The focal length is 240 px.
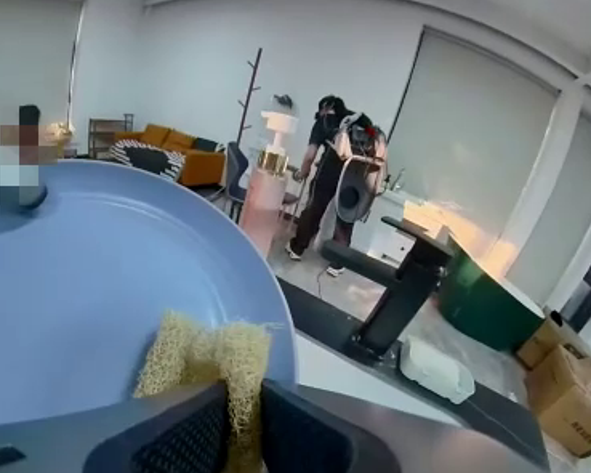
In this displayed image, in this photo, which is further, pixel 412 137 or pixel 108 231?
pixel 412 137

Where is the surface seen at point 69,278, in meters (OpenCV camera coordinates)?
(-0.139, 0.023, 0.109)

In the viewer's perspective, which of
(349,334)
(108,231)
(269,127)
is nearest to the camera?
(108,231)

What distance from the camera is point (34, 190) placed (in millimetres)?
103

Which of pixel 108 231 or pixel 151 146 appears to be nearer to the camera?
pixel 108 231

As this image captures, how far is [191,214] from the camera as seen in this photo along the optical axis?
0.568ft

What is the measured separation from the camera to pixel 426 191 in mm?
2498

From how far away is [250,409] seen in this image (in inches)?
3.37

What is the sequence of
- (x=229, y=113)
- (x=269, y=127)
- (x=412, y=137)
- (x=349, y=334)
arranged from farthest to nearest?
(x=229, y=113) → (x=412, y=137) → (x=349, y=334) → (x=269, y=127)

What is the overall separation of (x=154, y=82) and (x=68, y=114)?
1464 mm

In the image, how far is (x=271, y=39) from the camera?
247.7cm

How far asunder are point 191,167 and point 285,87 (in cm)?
143.4

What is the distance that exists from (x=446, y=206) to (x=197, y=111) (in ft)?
10.625

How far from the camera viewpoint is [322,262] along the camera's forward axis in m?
2.280

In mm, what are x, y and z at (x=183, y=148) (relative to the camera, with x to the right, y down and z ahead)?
(-1519, -1272, 3081)

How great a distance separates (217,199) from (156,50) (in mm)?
2663

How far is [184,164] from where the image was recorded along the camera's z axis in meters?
2.581

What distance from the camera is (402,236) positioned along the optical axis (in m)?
2.154

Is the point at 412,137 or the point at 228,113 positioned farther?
the point at 228,113

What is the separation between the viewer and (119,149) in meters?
2.861

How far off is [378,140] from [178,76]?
297.8 centimetres

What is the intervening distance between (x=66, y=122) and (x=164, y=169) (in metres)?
2.125

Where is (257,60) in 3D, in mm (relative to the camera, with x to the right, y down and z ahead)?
(-303, -1703, 2075)
